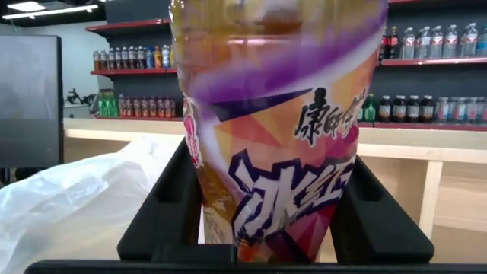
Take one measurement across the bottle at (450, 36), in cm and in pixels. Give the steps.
True size ≈ 20.3 cm
Edges: (448, 58), (452, 24)
Size in pixels = √((452 − 448)² + (58 − 24)²) = 34 px
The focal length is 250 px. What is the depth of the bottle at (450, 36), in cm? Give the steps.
Depth = focal length × true size / size in pixels = 250 × 20.3 / 34 = 149.3 cm
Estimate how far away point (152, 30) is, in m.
2.037
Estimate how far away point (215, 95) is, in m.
0.064
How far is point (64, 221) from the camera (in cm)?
38.8
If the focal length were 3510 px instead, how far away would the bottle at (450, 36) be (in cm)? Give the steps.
Depth = focal length × true size / size in pixels = 3510 × 20.3 / 34 = 2095.7 cm
